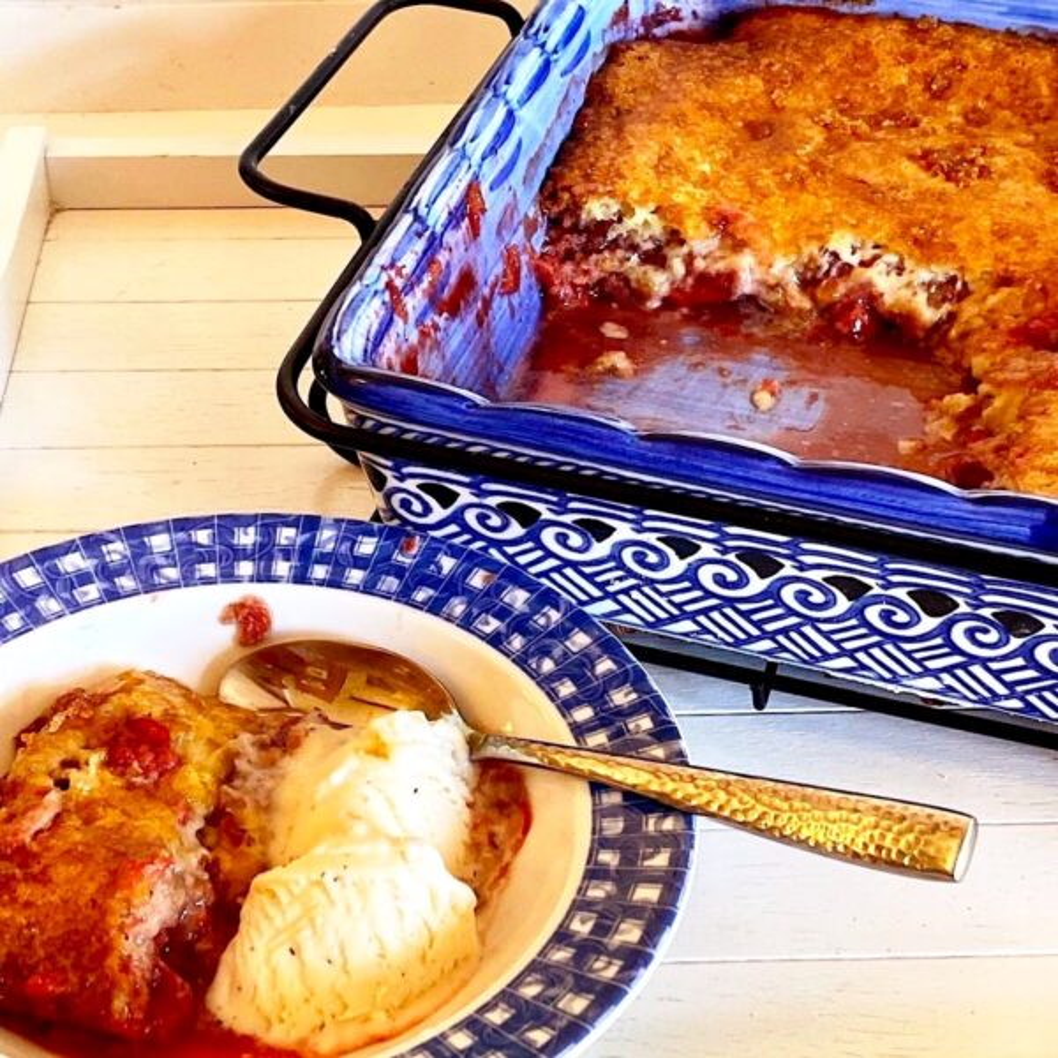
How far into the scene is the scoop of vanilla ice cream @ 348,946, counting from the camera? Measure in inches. 21.2 inches
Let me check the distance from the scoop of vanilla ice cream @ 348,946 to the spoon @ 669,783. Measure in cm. 8.1 centimetres
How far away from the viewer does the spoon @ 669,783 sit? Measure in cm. 55.2 centimetres
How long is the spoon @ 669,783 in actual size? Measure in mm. 172 millimetres
